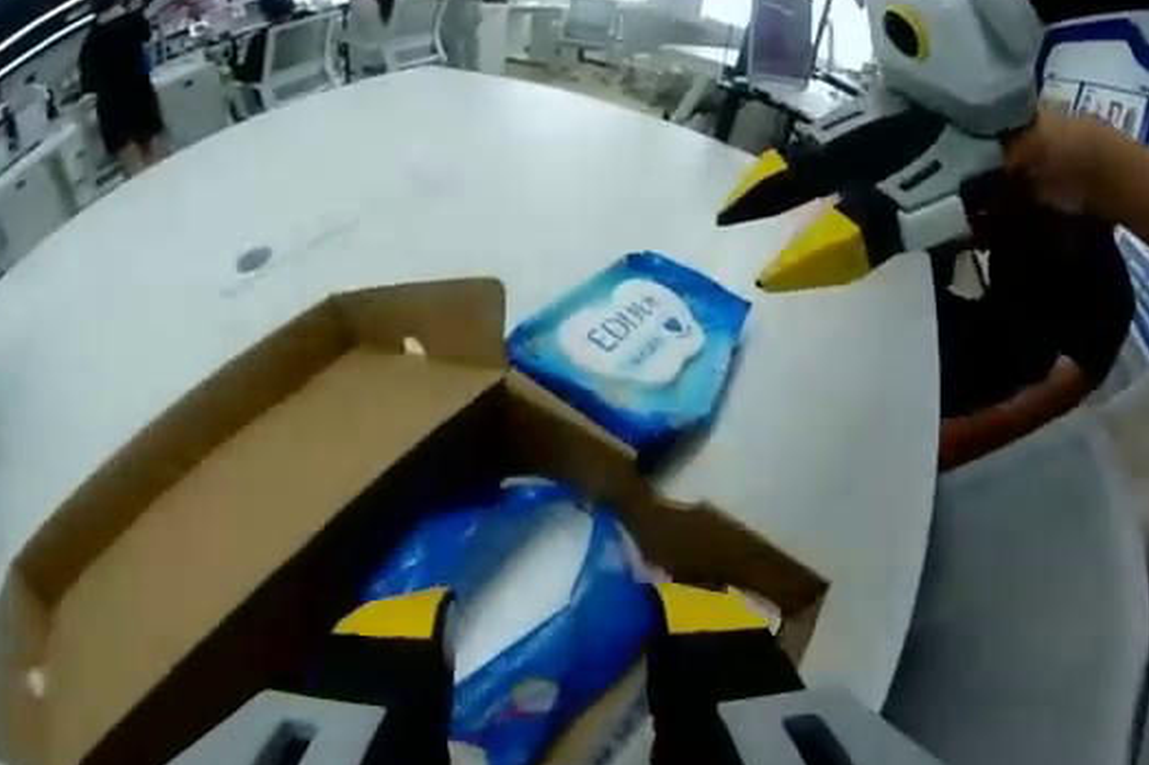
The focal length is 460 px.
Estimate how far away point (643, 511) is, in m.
0.18
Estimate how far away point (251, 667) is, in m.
0.12
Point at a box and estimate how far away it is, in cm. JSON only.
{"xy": [231, 531], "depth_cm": 14.8}
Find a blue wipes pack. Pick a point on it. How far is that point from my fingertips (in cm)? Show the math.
Where the fingertips would meet: pixel (543, 565), depth ≈ 12.4 cm
Blue wipes pack: pixel (634, 347), depth ≈ 27.6 cm
Ahead = object depth - fingertip depth = 27.6 - 12.4 = 15.2 cm
Right of the fingertips ≈ 5.2 cm
Down from the fingertips ≈ -7.4 cm
Total distance = √(ahead² + right² + down²) = √(15.2² + 5.2² + (-7.4)²) = 17.7 cm
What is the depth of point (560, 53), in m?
3.78
